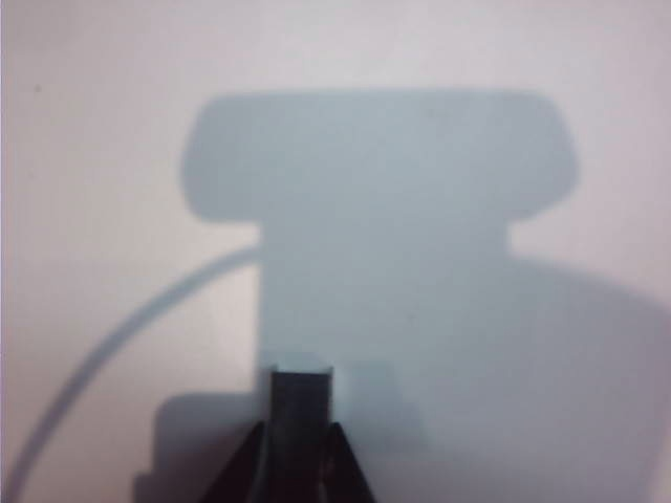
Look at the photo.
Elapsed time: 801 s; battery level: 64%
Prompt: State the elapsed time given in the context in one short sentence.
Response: The elapsed time is 801 s.

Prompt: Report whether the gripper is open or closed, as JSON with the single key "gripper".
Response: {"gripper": "closed"}

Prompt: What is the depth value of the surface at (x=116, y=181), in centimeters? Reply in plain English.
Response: The surface at (x=116, y=181) appears at a camera distance of 10.1 centimeters.

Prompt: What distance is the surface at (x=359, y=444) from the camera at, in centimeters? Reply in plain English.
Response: From where the picture was taken, the surface at (x=359, y=444) is about 10.2 centimeters away.

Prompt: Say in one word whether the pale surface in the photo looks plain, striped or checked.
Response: Plain

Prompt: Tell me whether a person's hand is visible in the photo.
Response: No, no hand is visible.

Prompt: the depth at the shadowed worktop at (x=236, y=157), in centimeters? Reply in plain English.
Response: The range from the camera to the shadowed worktop at (x=236, y=157) is 10.0 centimeters.

